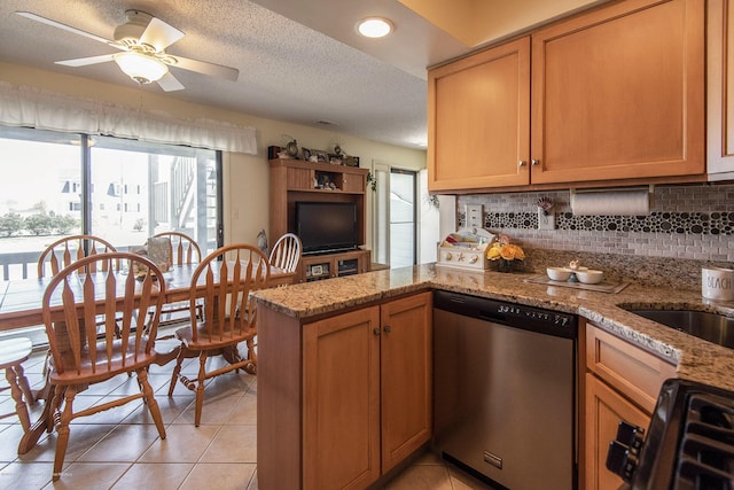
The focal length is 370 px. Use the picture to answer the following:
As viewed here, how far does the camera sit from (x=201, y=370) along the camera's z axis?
212 cm

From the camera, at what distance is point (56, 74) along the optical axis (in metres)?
3.03

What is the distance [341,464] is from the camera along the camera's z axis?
4.49 ft

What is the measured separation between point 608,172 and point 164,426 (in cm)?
252

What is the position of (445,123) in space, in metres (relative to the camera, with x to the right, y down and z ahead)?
(0.43, -0.67, 2.01)

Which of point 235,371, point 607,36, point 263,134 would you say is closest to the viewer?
point 607,36

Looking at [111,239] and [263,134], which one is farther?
[263,134]

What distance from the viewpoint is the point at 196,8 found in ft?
6.77

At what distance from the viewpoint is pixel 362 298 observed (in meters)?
1.40

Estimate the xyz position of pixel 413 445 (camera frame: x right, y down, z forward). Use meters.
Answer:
(0.21, 0.91, 1.67)

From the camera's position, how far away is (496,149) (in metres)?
1.81

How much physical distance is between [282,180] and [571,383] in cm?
364

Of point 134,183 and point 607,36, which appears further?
point 134,183

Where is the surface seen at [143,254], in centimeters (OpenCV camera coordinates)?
(-149, 6, 245)

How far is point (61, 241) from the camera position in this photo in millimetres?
2629

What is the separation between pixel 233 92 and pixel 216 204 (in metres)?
1.27

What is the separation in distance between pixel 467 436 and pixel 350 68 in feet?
8.71

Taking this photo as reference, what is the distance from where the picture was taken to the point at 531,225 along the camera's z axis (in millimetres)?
2035

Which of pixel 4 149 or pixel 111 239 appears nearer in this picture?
pixel 4 149

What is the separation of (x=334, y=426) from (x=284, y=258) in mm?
2135

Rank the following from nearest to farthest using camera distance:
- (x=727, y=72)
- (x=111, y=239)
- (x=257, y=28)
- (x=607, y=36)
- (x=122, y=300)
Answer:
(x=727, y=72) → (x=607, y=36) → (x=122, y=300) → (x=257, y=28) → (x=111, y=239)

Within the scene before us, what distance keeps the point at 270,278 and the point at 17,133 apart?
2.55 metres

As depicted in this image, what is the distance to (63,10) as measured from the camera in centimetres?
206
